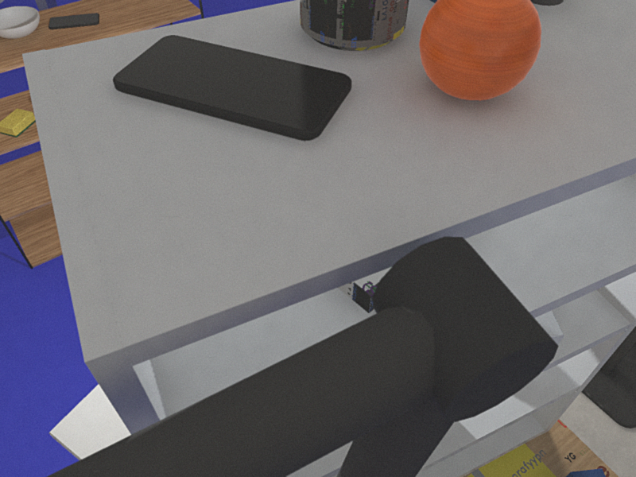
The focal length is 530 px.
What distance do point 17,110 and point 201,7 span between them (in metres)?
0.706

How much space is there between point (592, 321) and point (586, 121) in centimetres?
34.2

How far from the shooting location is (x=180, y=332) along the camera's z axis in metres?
0.249

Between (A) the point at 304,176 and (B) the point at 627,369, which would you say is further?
(B) the point at 627,369

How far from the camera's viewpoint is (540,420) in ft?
2.769

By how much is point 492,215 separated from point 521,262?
193 millimetres

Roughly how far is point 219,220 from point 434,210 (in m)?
0.120

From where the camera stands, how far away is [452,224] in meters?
0.291

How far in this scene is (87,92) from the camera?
374 millimetres

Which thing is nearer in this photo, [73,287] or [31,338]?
[73,287]

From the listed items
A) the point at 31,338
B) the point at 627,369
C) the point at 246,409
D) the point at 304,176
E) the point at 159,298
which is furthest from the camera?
the point at 31,338

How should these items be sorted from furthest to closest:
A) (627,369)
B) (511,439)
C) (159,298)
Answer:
1. (627,369)
2. (511,439)
3. (159,298)

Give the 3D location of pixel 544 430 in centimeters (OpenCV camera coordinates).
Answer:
(36.0, 30.5, 84.3)

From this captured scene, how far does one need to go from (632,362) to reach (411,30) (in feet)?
2.595

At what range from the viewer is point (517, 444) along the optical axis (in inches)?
32.60

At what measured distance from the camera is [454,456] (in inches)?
32.05

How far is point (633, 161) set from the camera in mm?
333

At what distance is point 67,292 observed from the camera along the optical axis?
1.957 metres

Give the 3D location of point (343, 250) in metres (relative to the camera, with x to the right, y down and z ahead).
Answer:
(0.014, 0.006, 0.278)

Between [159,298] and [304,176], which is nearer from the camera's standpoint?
[159,298]

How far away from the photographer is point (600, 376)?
3.007 ft

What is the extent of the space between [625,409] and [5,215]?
75.23 inches

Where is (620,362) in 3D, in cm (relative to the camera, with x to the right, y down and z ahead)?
(53.2, 21.9, 93.4)
